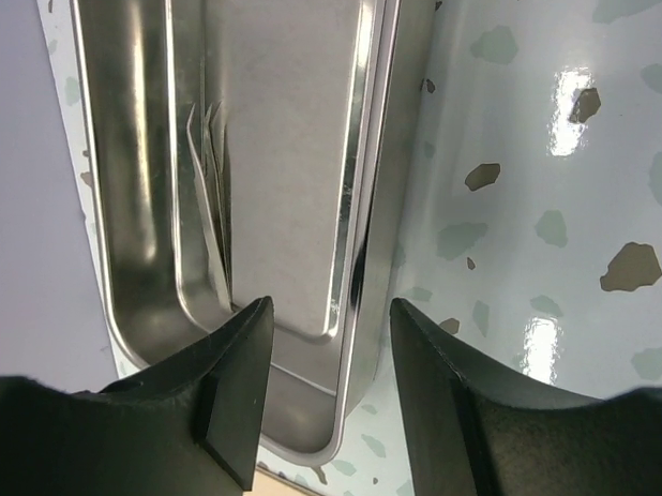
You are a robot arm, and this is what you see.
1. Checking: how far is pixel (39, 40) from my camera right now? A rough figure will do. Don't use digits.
Two hundred seventy-seven millimetres.
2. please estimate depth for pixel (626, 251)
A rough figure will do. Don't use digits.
One hundred forty millimetres.
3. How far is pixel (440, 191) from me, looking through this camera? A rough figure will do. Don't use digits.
One hundred sixty-eight millimetres.
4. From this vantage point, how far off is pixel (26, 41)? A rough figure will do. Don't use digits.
Two hundred seventy-one millimetres.
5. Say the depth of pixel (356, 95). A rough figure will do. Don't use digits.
One hundred seventy-eight millimetres.
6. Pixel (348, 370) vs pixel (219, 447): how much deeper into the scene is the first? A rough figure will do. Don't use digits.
Seventy-nine millimetres.
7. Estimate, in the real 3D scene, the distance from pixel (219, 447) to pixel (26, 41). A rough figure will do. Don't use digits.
Three hundred nine millimetres.
